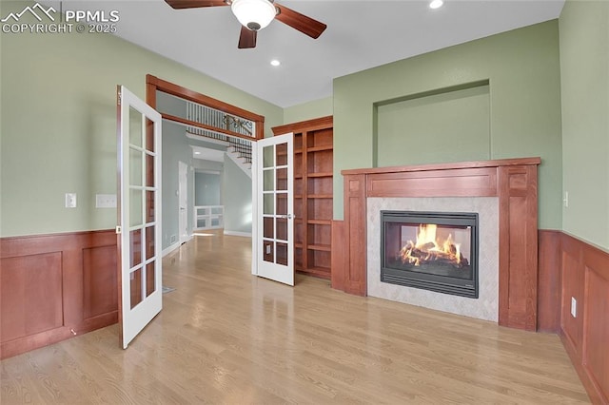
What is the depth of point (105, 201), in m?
2.564
